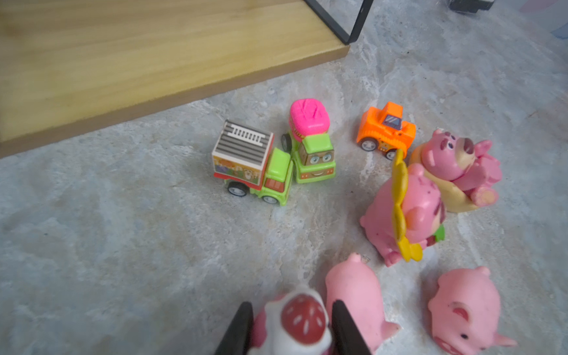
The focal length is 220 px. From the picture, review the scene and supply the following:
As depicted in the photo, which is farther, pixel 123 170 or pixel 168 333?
pixel 123 170

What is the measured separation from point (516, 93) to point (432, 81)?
0.117 m

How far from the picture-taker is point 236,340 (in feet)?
0.229

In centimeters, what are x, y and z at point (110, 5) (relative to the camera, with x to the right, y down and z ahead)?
(-14.9, -13.8, 20.0)

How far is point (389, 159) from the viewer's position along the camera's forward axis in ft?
0.612

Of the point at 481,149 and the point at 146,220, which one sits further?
the point at 481,149

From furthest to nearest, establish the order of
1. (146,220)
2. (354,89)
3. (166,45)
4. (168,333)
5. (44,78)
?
(354,89) → (166,45) → (44,78) → (146,220) → (168,333)

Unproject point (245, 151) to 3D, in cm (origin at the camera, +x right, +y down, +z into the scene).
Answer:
(-2.1, -1.3, 12.3)

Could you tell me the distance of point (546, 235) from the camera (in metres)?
0.177

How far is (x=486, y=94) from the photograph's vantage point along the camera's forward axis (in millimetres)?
253

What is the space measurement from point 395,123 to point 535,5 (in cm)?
52.2

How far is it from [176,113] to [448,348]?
23.0cm

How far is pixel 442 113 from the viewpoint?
0.226 meters

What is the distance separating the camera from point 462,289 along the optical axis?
0.399ft

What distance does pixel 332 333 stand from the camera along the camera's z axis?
0.078 m

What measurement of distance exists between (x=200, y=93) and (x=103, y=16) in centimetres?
10.4

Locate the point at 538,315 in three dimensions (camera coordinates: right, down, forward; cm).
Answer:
(17.9, 9.0, 14.5)

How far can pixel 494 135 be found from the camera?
223mm

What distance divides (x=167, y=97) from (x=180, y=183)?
0.064 m

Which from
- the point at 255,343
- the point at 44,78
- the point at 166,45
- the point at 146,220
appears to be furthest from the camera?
the point at 166,45

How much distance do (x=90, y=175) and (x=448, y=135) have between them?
0.804ft

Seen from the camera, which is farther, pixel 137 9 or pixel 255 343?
pixel 137 9

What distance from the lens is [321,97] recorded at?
0.680 ft
